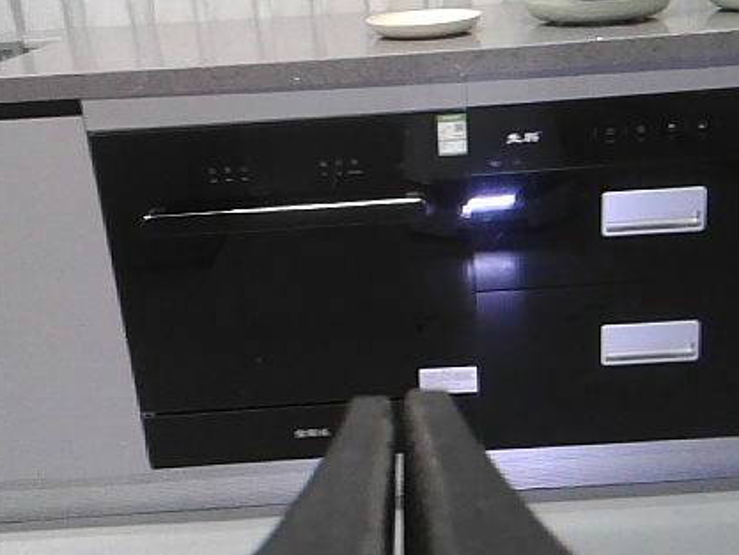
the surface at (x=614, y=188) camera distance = 1.38 m
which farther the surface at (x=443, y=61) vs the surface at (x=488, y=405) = the surface at (x=488, y=405)
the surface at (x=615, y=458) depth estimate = 1.59 m
